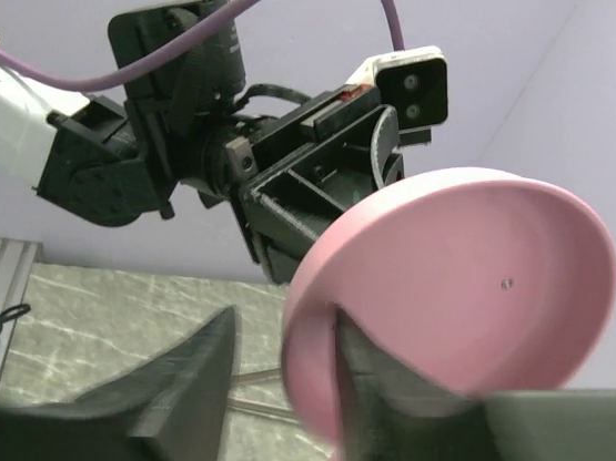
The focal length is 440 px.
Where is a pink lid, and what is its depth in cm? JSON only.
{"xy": [478, 272], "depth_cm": 15.6}
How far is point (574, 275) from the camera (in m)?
0.15
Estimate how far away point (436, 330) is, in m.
0.17
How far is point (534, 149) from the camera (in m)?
0.72
